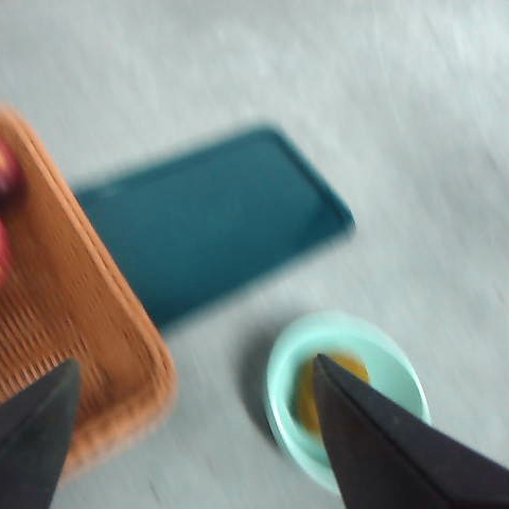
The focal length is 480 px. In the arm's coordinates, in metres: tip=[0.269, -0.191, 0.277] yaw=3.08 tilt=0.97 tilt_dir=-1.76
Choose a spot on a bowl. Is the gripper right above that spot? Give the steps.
Bowl: pixel (325, 333)
Where the gripper would land: (134, 505)
Error right in the image ≈ 0.141 m
Error up in the image ≈ 0.121 m
Image right, in the arm's axes = (cos(yaw), sin(yaw)) = (cos(3.08), sin(3.08)) = (-0.998, 0.062)
Image up, in the arm's axes = (-sin(yaw), cos(yaw)) = (-0.062, -0.998)
Move = error right × image right + error up × image up = 0.141 × (-0.998, 0.062) + 0.121 × (-0.062, -0.998) = (-0.148, -0.112) m
New position = tip + move = (0.269, -0.191) + (-0.148, -0.112) = (0.121, -0.303) m
Distance to move = √((-0.148)² + (-0.112)²) = 0.186 m
Lined up (within 0.02 m)? 0.186 ≥ 0.02, so no
